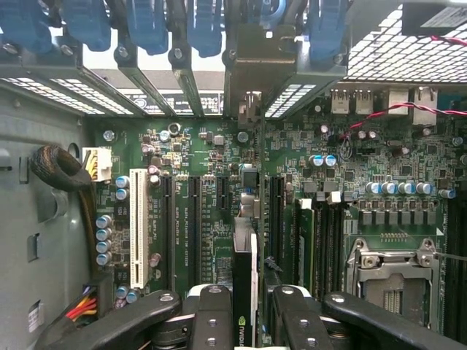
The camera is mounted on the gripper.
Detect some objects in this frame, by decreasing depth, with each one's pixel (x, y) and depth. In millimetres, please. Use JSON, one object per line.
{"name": "green motherboard", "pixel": [362, 211], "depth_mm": 223}
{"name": "green RAM module", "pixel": [305, 216], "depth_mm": 204}
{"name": "black sleeved cable", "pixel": [62, 326], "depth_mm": 164}
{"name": "black sleeved cable", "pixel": [54, 165], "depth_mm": 152}

